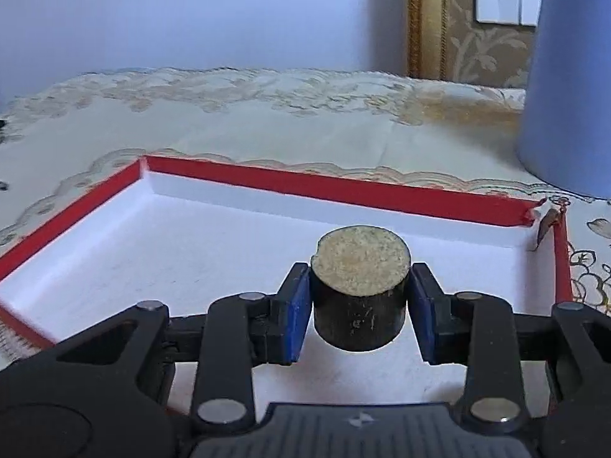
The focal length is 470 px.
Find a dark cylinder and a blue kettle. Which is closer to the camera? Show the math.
Dark cylinder: at (359, 266), depth ≈ 12.9 cm
Blue kettle: at (605, 112), depth ≈ 32.8 cm
Compare the depths: 12.9 < 32.8
Answer: dark cylinder
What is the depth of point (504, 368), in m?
0.067
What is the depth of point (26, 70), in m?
1.049
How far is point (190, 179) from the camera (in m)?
0.354
